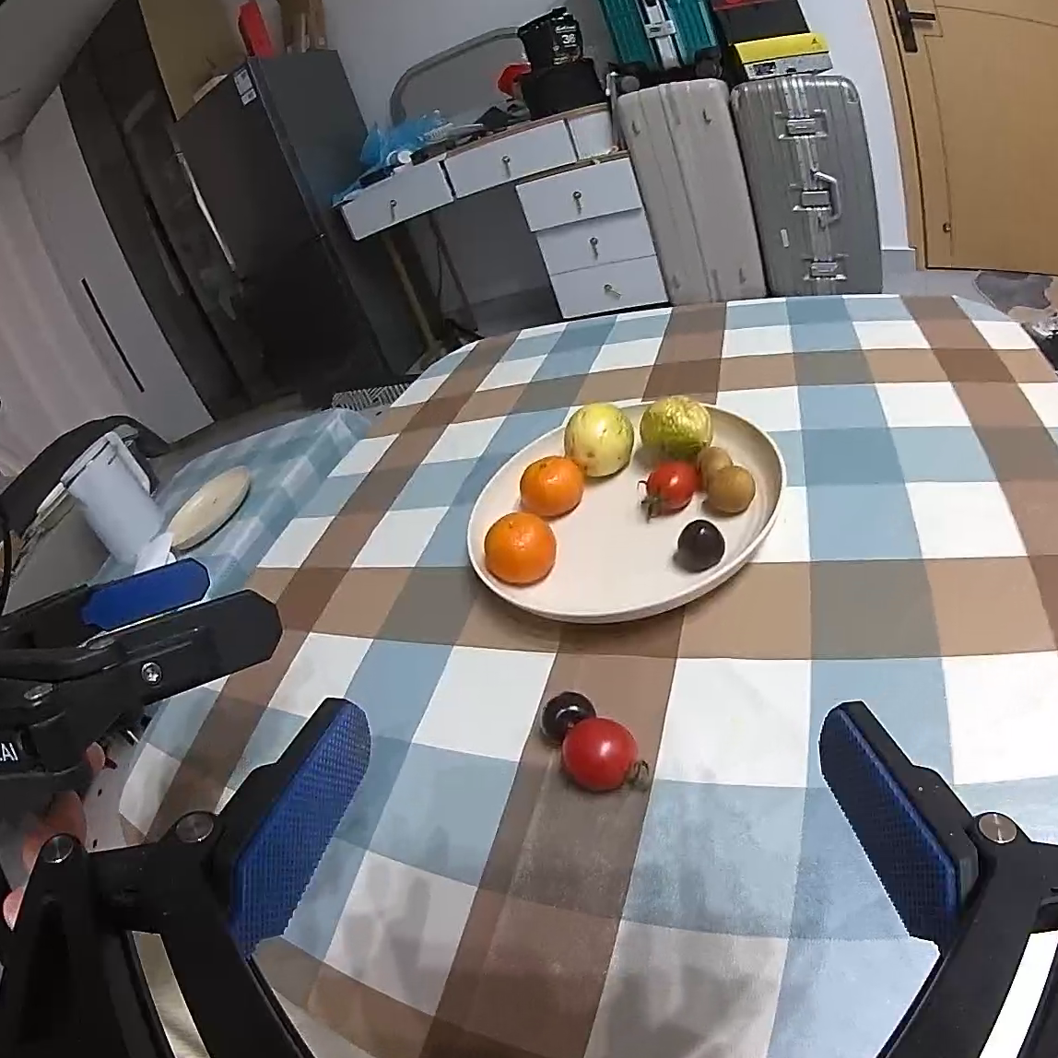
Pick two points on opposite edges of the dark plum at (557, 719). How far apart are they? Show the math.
Actual size: about 2.6 cm
Edge pixels: (541, 733), (584, 698)
Apparent size = sqrt((584 - 541)^2 + (733 - 698)^2) = 55 px
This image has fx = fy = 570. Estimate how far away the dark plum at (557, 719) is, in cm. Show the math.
Depth = focal length * actual size / apparent size = 570 * 2.6 / 55 = 26.9 cm
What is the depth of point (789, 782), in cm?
21.7
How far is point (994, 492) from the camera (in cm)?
29.2
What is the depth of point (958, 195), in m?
1.655
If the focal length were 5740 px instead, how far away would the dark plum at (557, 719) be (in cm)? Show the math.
Depth = focal length * actual size / apparent size = 5740 * 2.6 / 55 = 271.3 cm
